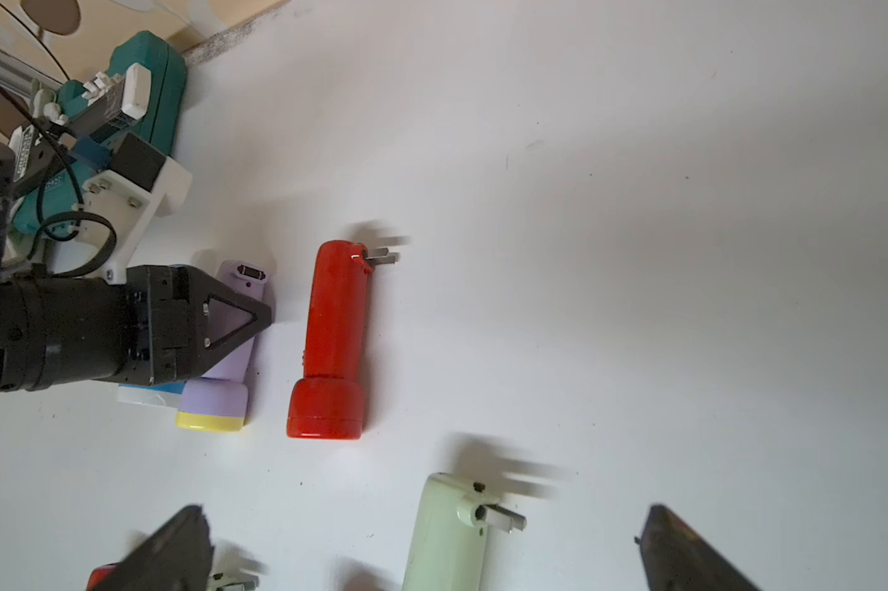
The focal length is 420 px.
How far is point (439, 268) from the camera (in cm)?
27.7
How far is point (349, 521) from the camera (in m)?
0.266
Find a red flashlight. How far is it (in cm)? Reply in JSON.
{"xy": [328, 395], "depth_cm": 25.5}
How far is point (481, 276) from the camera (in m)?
0.261
